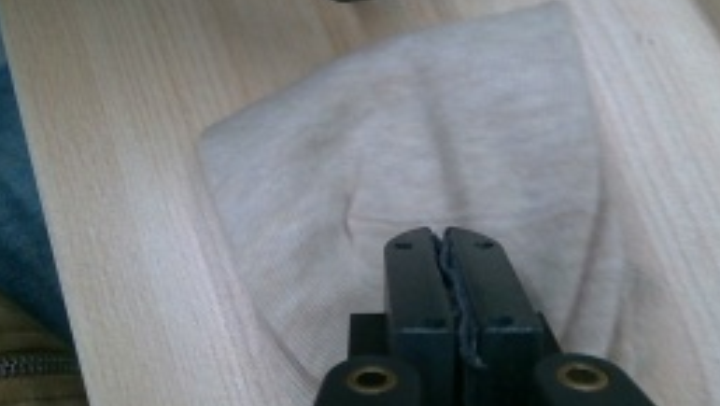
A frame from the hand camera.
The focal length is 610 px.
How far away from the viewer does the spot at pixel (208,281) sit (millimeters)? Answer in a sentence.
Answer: The spot at pixel (208,281) is at a depth of 144 mm.
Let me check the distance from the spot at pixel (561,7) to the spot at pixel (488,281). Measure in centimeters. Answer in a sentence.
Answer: The direct distance between the spot at pixel (561,7) and the spot at pixel (488,281) works out to 10.4 cm.
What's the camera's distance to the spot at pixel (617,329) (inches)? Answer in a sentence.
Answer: The spot at pixel (617,329) lies at roughly 5.0 in from the camera.
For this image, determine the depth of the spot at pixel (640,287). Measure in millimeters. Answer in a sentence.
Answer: In camera coordinates, the spot at pixel (640,287) has a depth of 129 mm.
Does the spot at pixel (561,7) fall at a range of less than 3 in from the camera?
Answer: No
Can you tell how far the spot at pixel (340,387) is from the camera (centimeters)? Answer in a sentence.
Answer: The spot at pixel (340,387) has a depth from the camera of 6.1 cm.
